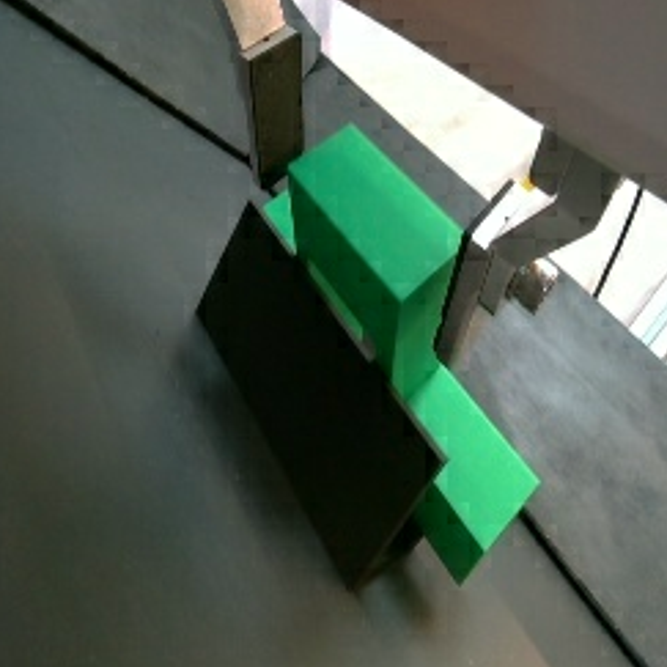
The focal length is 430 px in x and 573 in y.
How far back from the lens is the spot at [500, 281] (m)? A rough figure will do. About 0.10m.
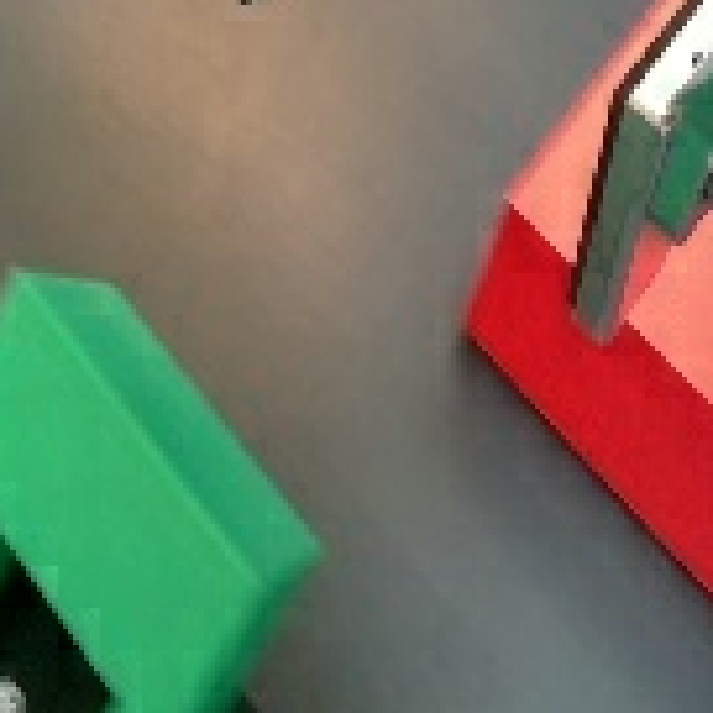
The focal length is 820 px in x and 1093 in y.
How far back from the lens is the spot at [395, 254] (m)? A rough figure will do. About 0.28m.
